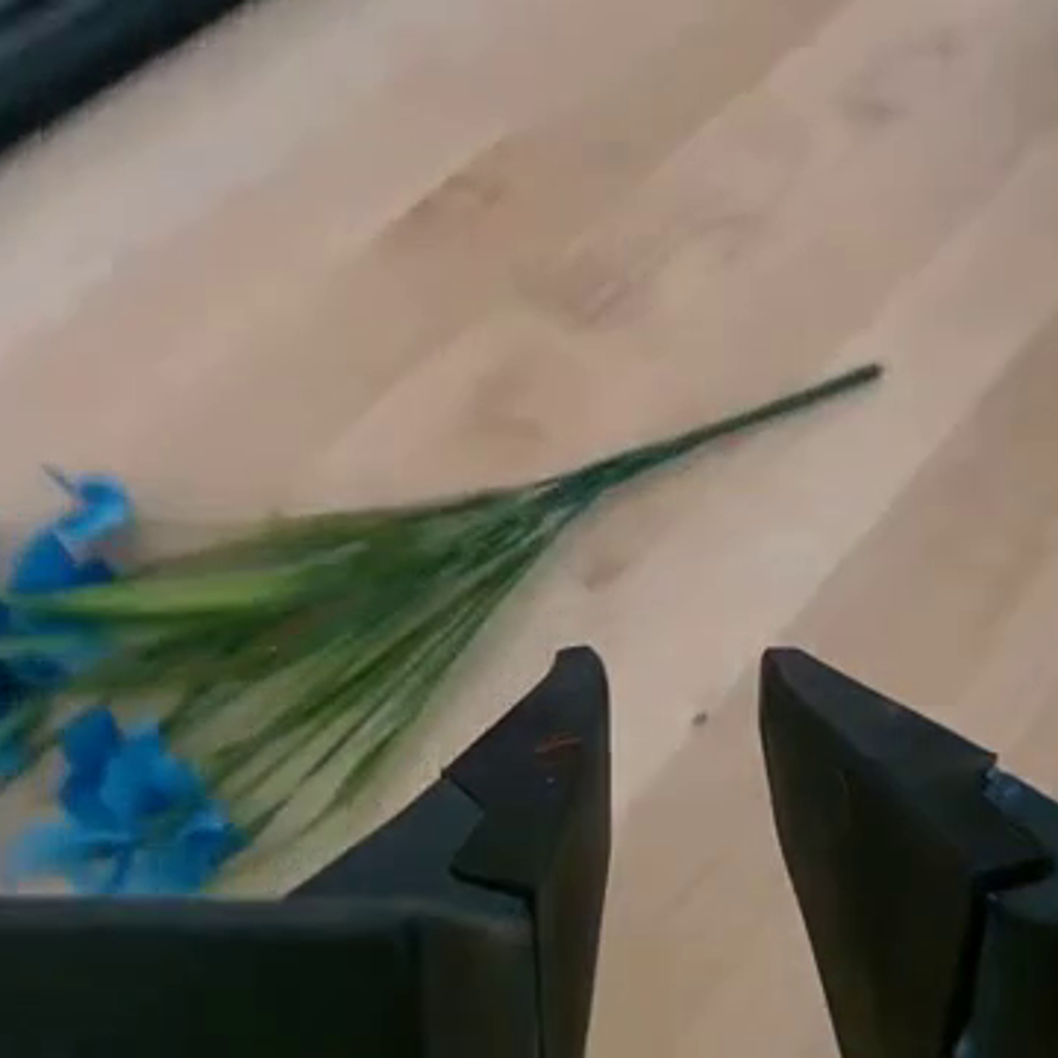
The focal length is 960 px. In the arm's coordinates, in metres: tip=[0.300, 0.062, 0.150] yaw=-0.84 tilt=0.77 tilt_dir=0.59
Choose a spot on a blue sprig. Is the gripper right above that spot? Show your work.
Blue sprig: pixel (86, 677)
Spot straight below the gripper: (550, 851)
Error right in the picture ≈ -0.130 m
Error up in the picture ≈ 0.045 m
Picture right, in the arm's axes = (cos(yaw), sin(yaw)) = (cos(-0.84), sin(-0.84)) = (0.667, -0.745)
Picture up, in the arm's axes = (-sin(yaw), cos(yaw)) = (0.745, 0.667)
Move = error right × picture right + error up × picture up = -0.130 × (0.667, -0.745) + 0.045 × (0.745, 0.667) = (-0.053, 0.127) m
New position = tip + move = (0.300, 0.062) + (-0.053, 0.127) = (0.247, 0.189) m
Distance to move = √((-0.053)² + 0.127²) = 0.138 m
Lined up (within 0.02 m)? 0.138 ≥ 0.02, so no
